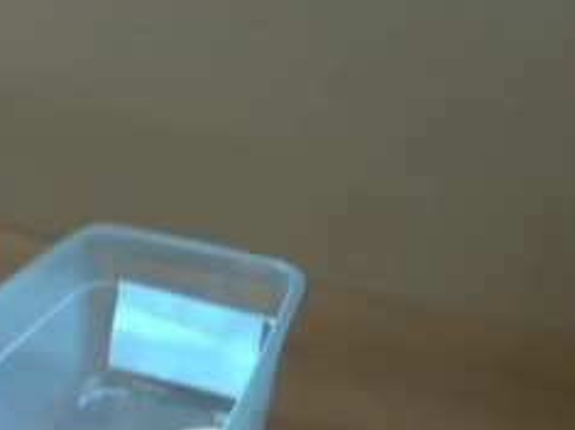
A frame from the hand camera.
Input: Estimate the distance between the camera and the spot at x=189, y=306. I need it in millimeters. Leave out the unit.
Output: 448
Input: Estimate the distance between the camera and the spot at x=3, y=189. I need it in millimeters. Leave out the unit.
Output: 659
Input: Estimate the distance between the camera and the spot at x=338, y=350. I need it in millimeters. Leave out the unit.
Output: 548
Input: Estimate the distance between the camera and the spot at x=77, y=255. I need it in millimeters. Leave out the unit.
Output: 431
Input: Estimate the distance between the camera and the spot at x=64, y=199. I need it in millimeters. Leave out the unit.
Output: 653
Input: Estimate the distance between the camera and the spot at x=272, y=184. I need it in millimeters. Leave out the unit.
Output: 623
